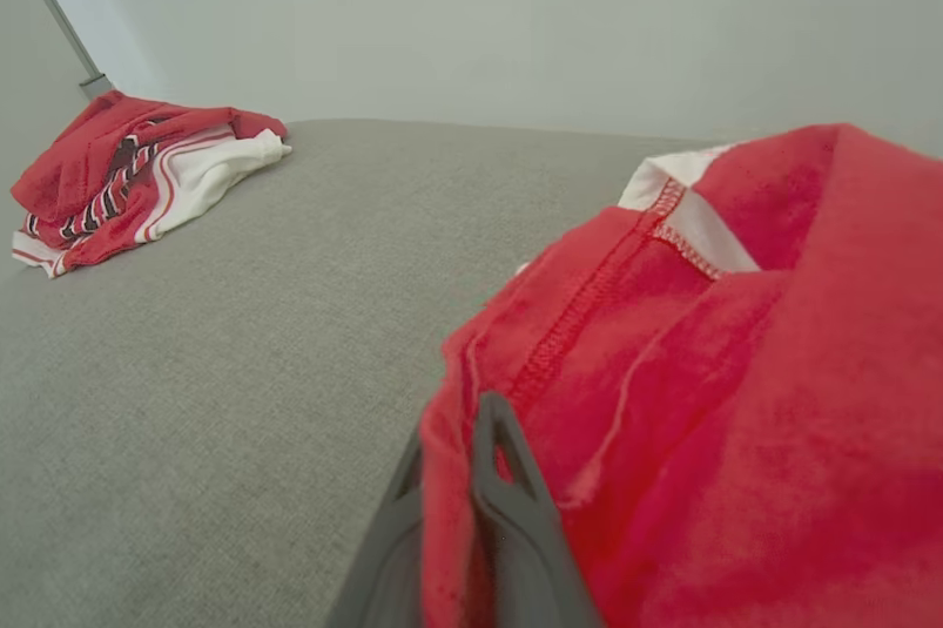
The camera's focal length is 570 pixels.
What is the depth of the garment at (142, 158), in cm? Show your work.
Real size ~ 18.6 cm
Edges: (20, 227), (233, 109)
Apparent size = sqrt((233 - 20)**2 + (227 - 109)**2) = 244 px
Distance = focal length * real size / apparent size = 570 * 18.6 / 244 = 43.5 cm
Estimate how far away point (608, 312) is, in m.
0.149
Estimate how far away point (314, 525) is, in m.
0.188
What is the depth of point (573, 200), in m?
0.289
